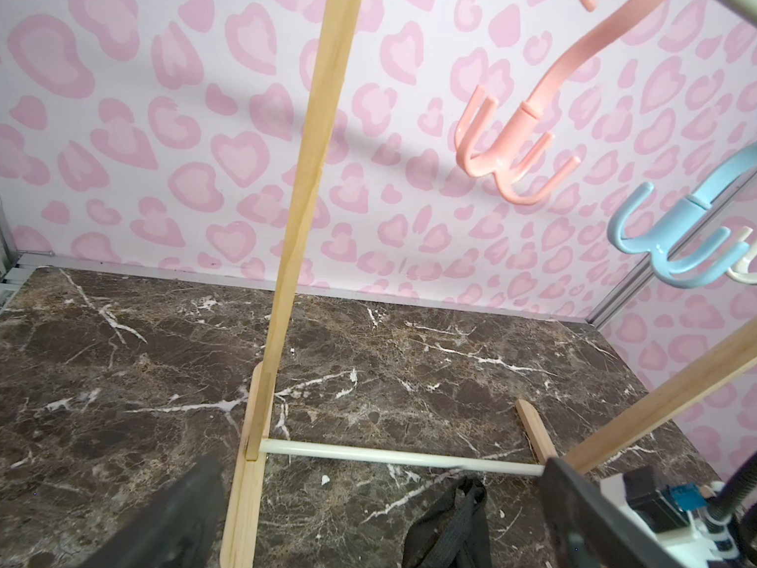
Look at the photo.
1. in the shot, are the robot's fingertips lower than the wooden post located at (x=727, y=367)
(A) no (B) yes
B
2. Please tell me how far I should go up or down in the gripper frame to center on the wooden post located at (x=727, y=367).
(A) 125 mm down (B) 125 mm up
A
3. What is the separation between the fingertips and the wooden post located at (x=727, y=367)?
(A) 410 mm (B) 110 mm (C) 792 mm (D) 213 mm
A
